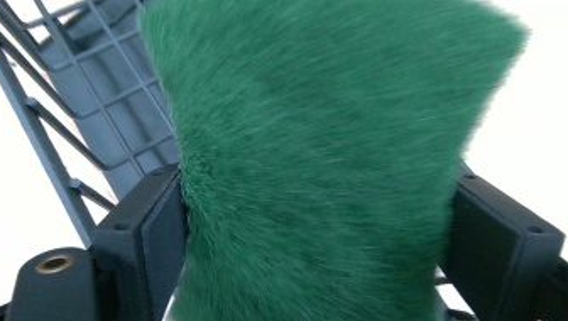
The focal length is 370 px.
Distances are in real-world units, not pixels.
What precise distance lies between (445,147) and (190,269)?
0.07 metres

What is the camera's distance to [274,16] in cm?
7.9

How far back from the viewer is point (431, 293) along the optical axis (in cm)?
7.9

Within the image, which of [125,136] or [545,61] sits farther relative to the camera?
[545,61]

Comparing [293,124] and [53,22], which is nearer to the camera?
[293,124]

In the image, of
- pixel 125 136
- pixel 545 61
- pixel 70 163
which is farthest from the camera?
pixel 545 61

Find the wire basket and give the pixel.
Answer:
(80, 110)

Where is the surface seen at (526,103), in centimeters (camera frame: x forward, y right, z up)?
(23.6, 15.4, 3.6)

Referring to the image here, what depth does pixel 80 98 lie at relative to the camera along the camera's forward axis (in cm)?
16.2

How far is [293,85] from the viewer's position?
78 millimetres

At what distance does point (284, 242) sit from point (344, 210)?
0.01 metres

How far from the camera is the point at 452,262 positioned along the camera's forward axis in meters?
0.08

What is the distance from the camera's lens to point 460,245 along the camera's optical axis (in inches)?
3.16

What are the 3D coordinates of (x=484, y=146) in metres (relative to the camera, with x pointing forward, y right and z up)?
(0.221, 0.119, 0.008)

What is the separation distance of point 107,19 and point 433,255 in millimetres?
191

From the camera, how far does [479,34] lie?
0.07 meters

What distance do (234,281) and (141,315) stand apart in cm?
2.3

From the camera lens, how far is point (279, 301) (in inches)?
3.19
